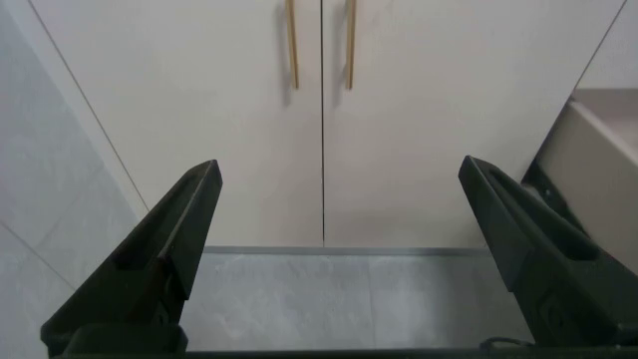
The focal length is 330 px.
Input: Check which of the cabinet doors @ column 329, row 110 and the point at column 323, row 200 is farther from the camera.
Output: The point at column 323, row 200.
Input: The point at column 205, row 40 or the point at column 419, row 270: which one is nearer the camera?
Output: The point at column 205, row 40.
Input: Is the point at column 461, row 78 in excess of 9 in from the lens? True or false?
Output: True.
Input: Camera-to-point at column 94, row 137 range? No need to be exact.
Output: 24 in.
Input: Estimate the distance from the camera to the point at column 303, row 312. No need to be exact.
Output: 32 in.
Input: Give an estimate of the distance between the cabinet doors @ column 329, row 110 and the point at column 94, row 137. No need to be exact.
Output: 18 in.
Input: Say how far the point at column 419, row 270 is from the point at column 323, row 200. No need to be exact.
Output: 15 in.
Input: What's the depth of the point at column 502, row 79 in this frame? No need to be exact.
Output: 20 in.
